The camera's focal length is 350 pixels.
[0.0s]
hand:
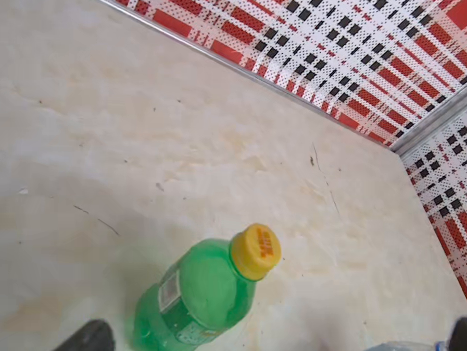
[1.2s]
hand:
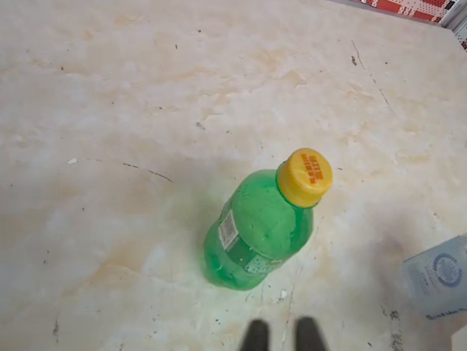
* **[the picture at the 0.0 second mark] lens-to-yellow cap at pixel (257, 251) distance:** 218 mm
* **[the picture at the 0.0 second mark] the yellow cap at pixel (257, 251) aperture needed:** 32 mm
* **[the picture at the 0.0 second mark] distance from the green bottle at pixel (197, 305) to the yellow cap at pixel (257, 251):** 57 mm
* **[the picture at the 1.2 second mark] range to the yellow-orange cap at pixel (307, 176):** 204 mm
